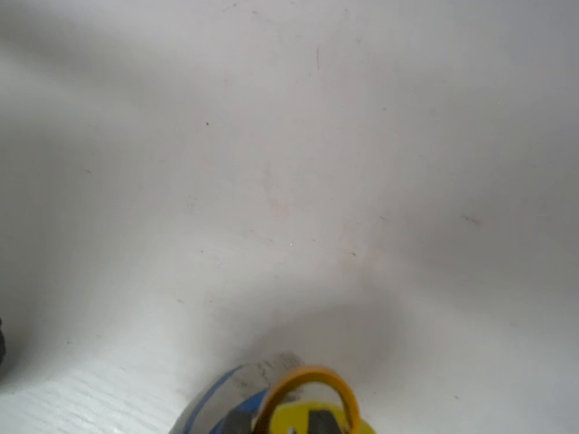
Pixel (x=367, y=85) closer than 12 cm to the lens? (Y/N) N
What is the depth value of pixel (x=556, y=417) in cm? 16.5 cm
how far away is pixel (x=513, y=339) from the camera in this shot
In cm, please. 16.7 cm
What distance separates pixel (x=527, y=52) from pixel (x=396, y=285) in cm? 10.9 cm
